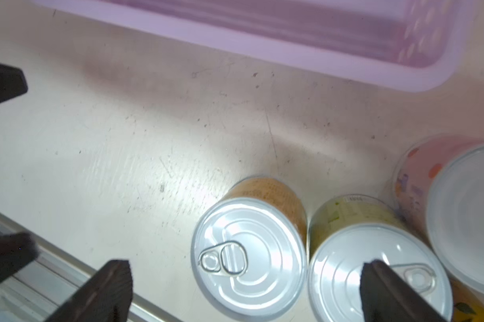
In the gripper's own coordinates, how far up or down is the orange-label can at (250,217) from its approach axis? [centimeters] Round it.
4 centimeters down

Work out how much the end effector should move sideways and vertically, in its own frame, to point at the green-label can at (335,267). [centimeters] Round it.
5 centimeters to the right, 5 centimeters down

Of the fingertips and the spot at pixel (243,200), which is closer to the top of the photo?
the spot at pixel (243,200)

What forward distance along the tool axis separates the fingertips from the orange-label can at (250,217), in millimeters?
roughly 64 millimeters

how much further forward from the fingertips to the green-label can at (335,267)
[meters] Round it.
roughly 0.05 meters

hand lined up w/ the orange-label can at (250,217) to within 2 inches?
yes

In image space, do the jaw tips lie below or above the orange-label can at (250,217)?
below

